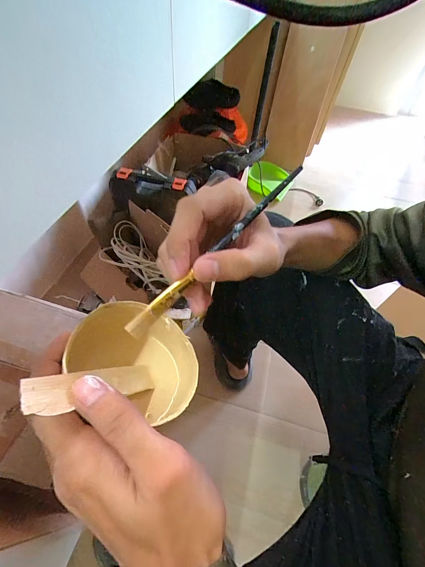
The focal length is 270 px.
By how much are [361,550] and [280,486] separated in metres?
0.38

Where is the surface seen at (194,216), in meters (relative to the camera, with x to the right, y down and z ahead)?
(-0.011, -0.039, 0.157)

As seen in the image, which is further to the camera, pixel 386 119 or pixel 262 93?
pixel 386 119

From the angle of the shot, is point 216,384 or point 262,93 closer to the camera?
point 216,384

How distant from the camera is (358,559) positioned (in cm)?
26.8

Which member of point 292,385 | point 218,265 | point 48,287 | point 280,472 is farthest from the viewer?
point 48,287

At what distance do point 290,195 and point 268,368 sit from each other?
839 millimetres

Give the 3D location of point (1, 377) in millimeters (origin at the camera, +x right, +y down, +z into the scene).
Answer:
(-365, 162, 462)

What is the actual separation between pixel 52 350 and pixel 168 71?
0.46 meters

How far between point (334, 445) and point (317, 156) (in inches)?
55.69

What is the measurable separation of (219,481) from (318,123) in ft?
4.33

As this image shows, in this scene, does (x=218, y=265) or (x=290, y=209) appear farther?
(x=290, y=209)

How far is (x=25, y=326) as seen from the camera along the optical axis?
0.53 meters

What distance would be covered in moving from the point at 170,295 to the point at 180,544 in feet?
0.39

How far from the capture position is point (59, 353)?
157mm

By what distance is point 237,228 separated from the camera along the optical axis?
17.9 cm

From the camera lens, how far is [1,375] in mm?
464

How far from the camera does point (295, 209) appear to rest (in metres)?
1.26

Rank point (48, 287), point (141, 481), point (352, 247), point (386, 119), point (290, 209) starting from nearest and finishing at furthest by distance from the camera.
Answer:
point (141, 481) → point (352, 247) → point (48, 287) → point (290, 209) → point (386, 119)

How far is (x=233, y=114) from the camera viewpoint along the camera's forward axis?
4.082 ft

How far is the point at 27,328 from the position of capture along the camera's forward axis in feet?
1.74

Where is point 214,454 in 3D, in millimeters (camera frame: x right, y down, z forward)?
(4, 410, 643)

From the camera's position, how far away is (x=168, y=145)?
3.801 feet
